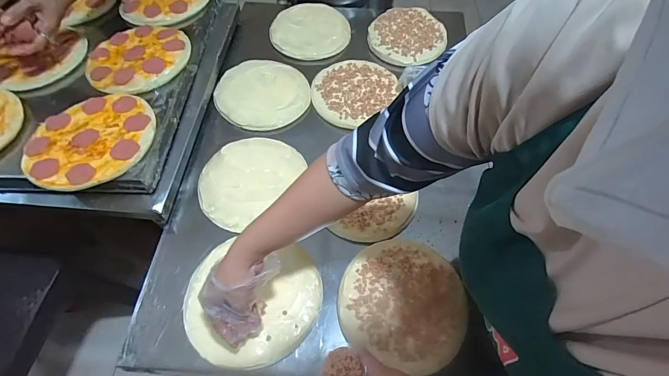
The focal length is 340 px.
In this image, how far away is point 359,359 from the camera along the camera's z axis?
1.332 feet

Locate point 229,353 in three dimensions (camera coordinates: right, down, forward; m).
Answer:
(-0.148, 0.234, 0.474)

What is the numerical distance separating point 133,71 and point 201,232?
0.335 m

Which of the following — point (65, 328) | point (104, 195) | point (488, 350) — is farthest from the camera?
point (65, 328)

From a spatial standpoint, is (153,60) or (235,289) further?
(153,60)

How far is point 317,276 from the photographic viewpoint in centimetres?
53.2

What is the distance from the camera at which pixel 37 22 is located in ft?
2.022

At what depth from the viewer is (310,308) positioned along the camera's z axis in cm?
51.5

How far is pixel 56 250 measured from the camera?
37.37 inches

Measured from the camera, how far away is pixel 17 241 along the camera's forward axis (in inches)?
36.37

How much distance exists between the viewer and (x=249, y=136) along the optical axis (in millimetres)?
705

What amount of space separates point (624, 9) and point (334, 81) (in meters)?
0.648

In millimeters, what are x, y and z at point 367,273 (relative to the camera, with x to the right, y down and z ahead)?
(54, 140, 542)

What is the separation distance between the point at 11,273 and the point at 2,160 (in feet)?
1.607

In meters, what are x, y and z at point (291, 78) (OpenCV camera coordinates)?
(-0.098, -0.251, 0.779)

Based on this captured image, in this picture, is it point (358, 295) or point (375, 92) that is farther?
point (375, 92)

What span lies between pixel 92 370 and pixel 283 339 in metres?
0.994

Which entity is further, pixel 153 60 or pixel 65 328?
pixel 65 328

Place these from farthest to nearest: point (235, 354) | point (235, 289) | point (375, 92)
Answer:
point (375, 92) > point (235, 354) > point (235, 289)

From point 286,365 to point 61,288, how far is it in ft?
2.628

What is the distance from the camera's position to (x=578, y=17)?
0.184 m

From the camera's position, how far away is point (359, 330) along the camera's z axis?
1.606 feet

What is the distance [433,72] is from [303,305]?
37.9cm
